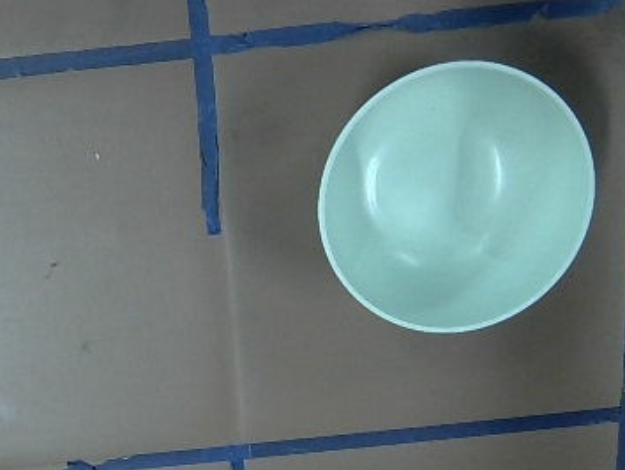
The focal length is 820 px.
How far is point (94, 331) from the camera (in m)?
0.472
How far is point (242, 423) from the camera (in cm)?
49.0
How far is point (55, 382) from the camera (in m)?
0.480
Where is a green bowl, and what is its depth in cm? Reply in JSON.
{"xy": [456, 202], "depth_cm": 44.8}
